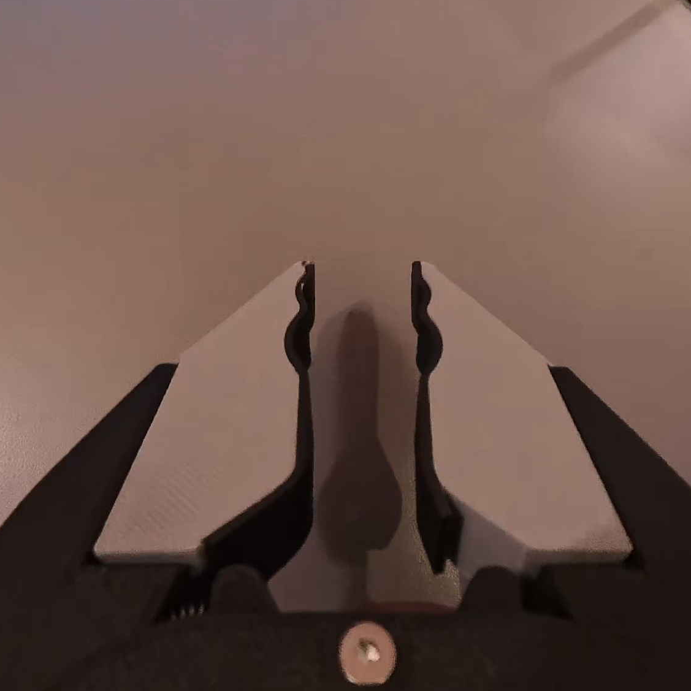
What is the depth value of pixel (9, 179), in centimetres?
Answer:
Approximately 18.0 cm.
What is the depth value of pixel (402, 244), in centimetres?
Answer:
Approximately 18.8 cm.
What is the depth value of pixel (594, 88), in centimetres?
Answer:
Approximately 22.9 cm.
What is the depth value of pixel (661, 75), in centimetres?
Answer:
Approximately 23.7 cm.
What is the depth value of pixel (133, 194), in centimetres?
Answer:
Approximately 18.3 cm.
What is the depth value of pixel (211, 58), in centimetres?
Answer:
Approximately 20.9 cm.
